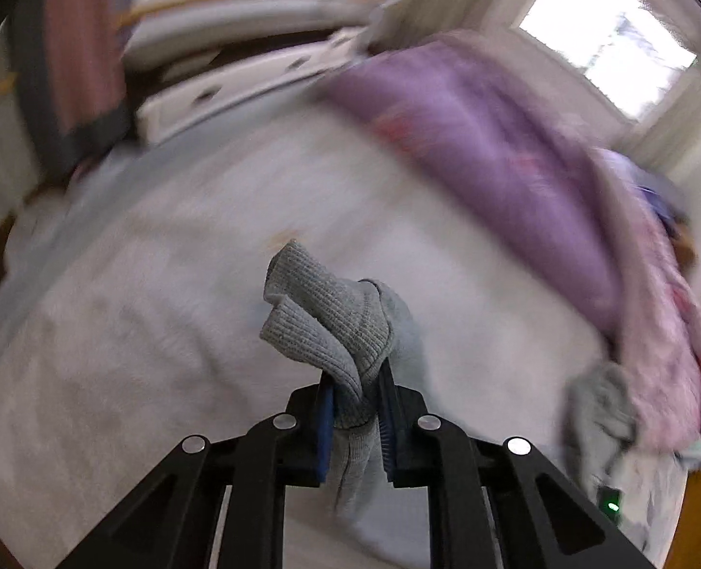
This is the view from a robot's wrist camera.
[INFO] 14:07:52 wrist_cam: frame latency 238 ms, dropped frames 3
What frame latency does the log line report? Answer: 238 ms
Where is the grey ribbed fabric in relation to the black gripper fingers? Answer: The grey ribbed fabric is held between the two black gripper fingers.
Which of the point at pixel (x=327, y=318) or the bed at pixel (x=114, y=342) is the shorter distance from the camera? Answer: point at pixel (x=327, y=318)
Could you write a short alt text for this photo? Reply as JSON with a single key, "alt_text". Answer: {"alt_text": "A black two-fingered gripper pinching a piece of grey ribbed fabric above a pale bed cover"}
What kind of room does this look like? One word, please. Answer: Bedroom
